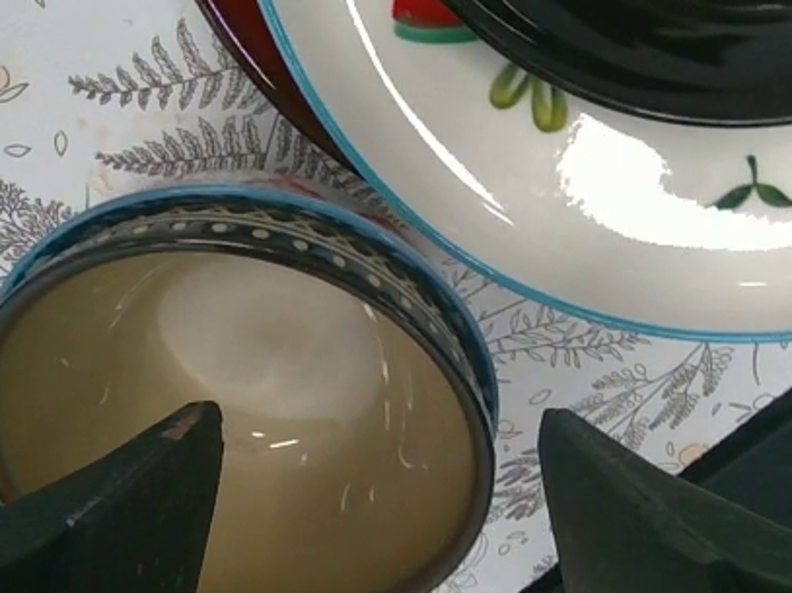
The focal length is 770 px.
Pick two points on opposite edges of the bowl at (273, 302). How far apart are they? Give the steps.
Physical size ≈ 11.0 cm
Edges: (28, 256), (473, 539)
Apparent size = √((473 − 28)² + (539 − 256)²) = 527 px
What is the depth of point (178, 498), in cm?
12.0
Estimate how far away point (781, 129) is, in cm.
15.8
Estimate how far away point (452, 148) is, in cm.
16.0
